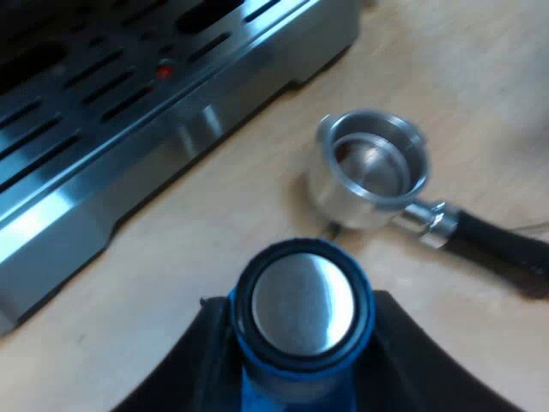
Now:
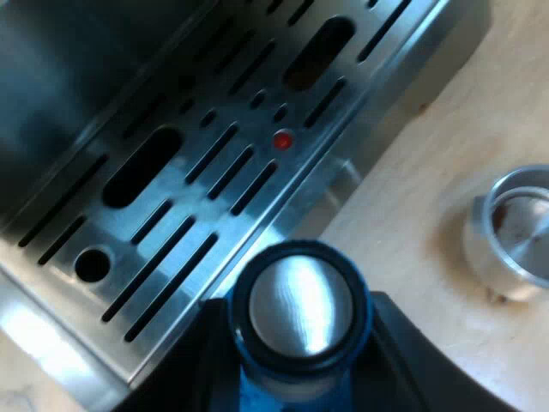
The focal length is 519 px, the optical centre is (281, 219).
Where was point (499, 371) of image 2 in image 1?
hidden
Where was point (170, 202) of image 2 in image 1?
[41, 101]
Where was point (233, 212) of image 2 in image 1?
[103, 117]
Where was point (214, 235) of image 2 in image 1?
[77, 135]
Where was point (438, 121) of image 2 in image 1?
[307, 106]
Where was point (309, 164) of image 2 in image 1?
[184, 92]
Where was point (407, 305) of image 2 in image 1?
[257, 245]
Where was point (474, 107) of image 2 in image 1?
[338, 101]
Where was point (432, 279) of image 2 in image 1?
[283, 227]
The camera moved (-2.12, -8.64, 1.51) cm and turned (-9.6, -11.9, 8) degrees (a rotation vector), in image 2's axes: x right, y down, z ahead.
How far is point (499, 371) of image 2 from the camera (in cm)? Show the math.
Match in image 1: hidden, so can't triangulate
Depth ≈ 27.3 cm
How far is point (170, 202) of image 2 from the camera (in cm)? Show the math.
Match in image 1: (41, 101)
Lens distortion: small
With the camera's turn undone = (41, 101) rotated by (9.6, 11.9, -8) degrees = (135, 45)
Parallax in y = 45 - 202 = -157 px
Pixels from centre = 45 - 219 = -174 px
Depth = (focal length * move down - pixels from centre * move ahead) / parallax = (519 * (-8.64) - (-174) * 1.51) / (-157) = (-4484.16 - (-262.74)) / (-157) = -4221.42 / (-157) = 26.9 cm
